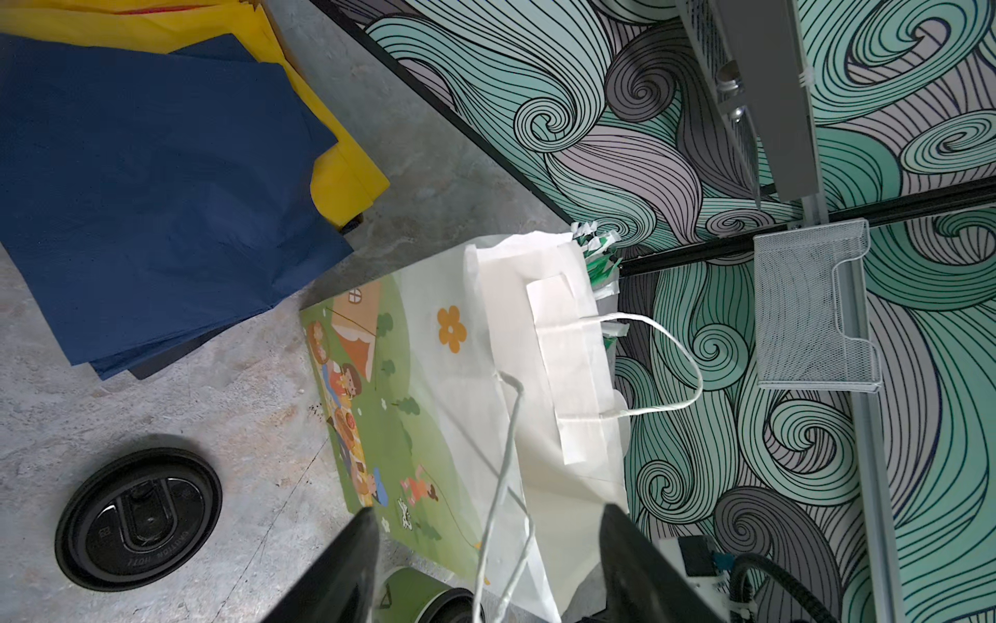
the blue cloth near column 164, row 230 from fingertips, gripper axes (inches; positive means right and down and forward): -8.7, -1.3, +7.2
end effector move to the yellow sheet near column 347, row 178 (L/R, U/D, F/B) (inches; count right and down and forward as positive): -5.4, -2.0, +12.3
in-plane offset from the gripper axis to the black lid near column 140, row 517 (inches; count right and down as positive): -10.0, +5.7
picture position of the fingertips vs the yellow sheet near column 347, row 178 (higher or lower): lower
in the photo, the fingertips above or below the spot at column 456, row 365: below
